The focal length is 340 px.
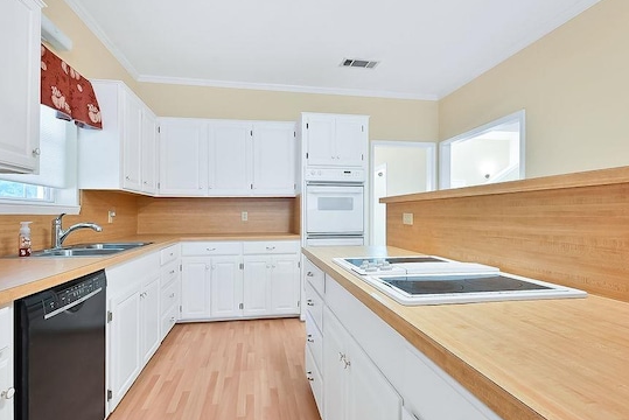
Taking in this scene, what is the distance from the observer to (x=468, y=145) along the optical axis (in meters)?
6.98

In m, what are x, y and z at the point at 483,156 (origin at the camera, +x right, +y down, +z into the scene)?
(3.40, -1.06, 7.07)

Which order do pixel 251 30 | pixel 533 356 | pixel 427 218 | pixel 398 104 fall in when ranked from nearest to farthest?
pixel 533 356 → pixel 427 218 → pixel 251 30 → pixel 398 104

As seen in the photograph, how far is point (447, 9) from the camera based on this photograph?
2.86 meters

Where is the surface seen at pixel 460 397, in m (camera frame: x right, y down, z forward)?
(0.24, 0.31, 0.56)

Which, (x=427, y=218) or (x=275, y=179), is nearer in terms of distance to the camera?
(x=427, y=218)

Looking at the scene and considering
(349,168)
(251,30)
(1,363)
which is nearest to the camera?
(1,363)

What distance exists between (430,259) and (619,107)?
86.8 inches

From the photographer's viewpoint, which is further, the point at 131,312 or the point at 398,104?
the point at 398,104

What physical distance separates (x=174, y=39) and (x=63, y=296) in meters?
2.66

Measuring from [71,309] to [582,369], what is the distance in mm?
1657

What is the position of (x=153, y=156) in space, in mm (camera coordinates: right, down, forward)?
(-1668, -545, 3517)

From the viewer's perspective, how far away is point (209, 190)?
3.80m

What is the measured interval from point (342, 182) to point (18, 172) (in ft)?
9.38

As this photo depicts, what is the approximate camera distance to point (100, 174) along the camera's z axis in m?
2.60

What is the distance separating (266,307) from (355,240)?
1.22 meters

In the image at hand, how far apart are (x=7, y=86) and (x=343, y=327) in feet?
5.46

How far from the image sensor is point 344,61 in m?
3.70

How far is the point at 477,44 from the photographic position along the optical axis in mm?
3461

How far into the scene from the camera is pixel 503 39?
337 centimetres

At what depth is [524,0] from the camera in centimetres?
278

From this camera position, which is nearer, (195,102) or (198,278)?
(198,278)

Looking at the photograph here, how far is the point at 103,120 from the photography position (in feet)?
8.60
